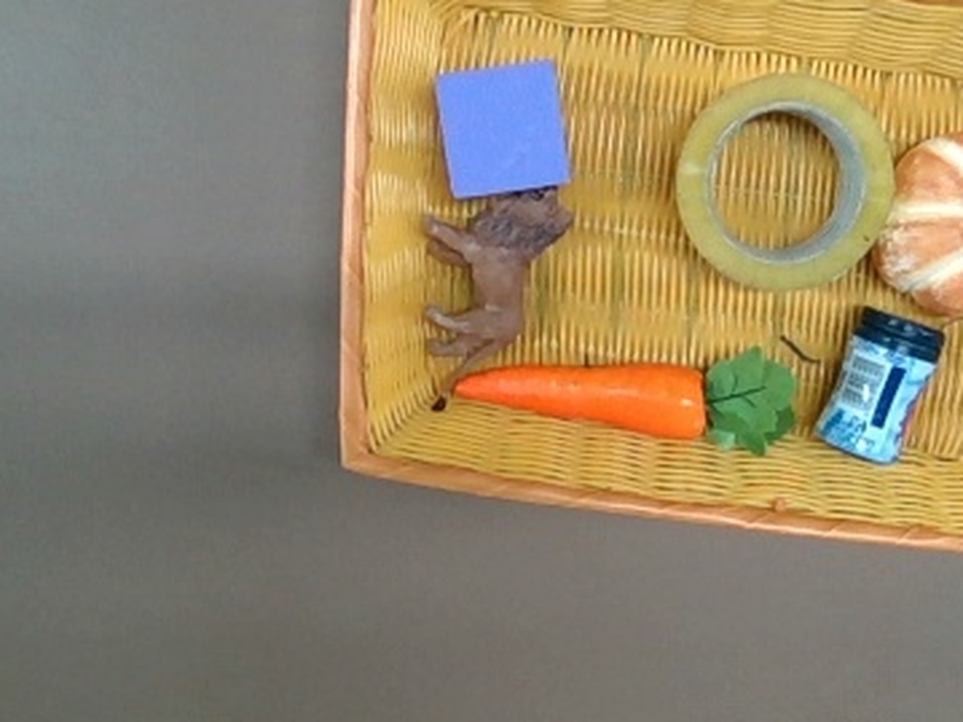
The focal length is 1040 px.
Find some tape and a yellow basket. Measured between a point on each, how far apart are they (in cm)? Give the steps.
Tape: at (814, 261), depth: about 54.3 cm
Yellow basket: at (653, 30), depth: about 55.8 cm
Gap across the image: about 15.1 cm
Depth gap = 55.8 - 54.3 = 1.5 cm
Total distance = sqrt(gap across the image^2 + depth gap^2) = sqrt(15.1^2 + 1.5^2) = 15.2 cm
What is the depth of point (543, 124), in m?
0.511
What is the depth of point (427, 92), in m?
0.551
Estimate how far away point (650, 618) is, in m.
0.628
